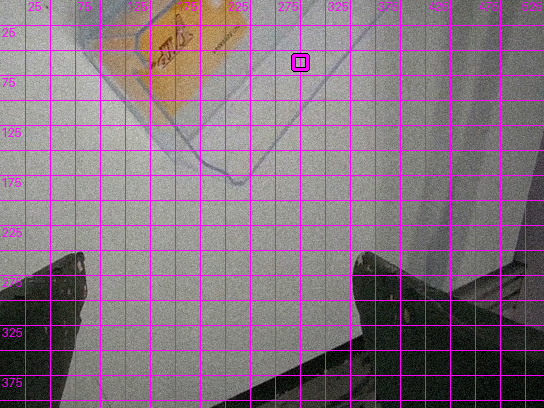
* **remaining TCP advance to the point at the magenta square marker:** 211 mm
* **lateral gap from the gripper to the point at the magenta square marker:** Right: 59 mm
